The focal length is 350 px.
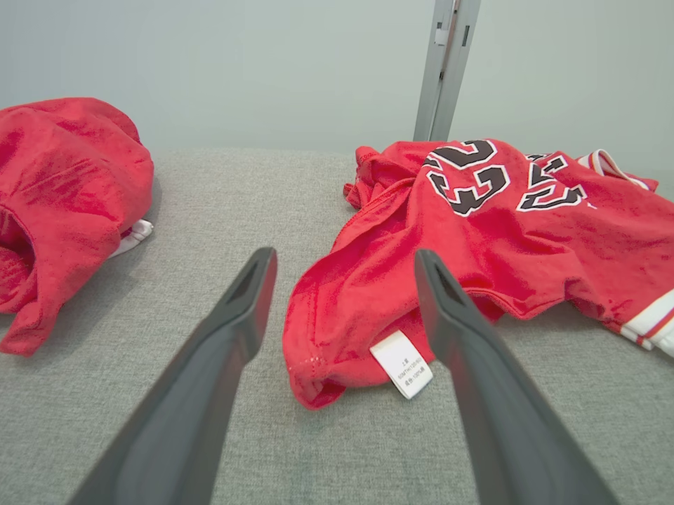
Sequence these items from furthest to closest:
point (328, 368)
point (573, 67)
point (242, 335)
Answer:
point (573, 67), point (328, 368), point (242, 335)

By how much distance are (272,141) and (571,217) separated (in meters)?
0.639

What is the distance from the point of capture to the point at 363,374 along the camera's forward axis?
0.568 ft

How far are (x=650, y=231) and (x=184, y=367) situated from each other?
29.9 cm

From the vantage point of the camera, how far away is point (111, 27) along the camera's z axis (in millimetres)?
611

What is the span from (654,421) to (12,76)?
1.080 m

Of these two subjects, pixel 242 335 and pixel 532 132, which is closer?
pixel 242 335

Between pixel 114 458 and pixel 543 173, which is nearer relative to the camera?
pixel 114 458

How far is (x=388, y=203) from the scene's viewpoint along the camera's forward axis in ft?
0.844

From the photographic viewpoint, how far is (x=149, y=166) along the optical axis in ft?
1.002

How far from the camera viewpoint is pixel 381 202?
256mm

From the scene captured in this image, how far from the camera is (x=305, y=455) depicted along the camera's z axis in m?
0.166

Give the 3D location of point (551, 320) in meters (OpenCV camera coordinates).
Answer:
(0.141, 0.045, 0.225)

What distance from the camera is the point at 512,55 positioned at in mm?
634

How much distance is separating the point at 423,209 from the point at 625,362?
16.0 cm

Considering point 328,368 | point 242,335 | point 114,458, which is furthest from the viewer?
point 328,368

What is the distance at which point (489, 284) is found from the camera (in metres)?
0.231

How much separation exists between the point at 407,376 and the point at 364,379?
0.090ft

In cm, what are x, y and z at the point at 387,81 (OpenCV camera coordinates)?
(10.0, -34.3, 66.8)

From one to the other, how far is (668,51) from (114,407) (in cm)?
99.6

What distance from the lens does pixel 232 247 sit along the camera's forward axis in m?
0.271

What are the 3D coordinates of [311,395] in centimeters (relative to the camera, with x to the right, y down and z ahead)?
(-1.2, 6.5, 15.8)

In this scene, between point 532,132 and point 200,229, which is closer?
point 200,229
